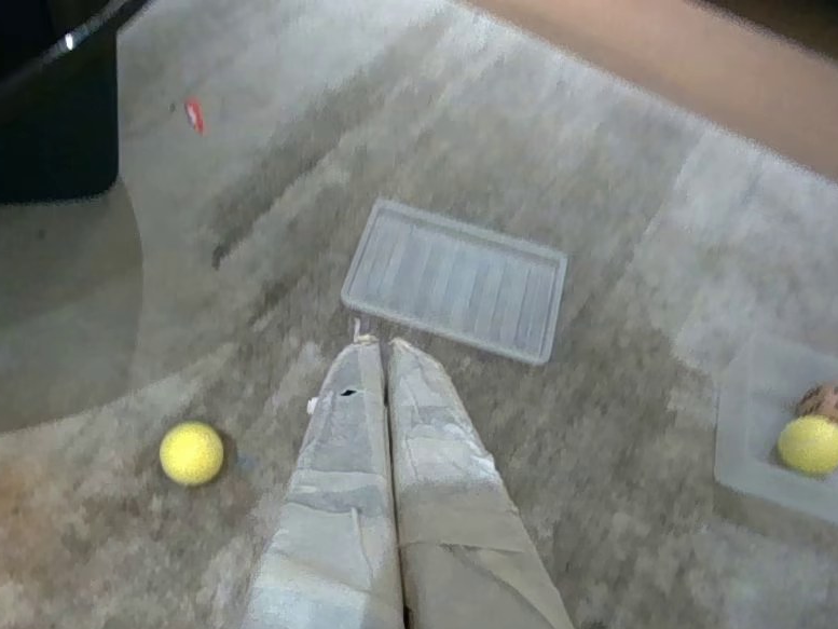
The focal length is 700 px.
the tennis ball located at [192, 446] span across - 6.5 centimetres
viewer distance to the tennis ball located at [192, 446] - 72.4 centimetres
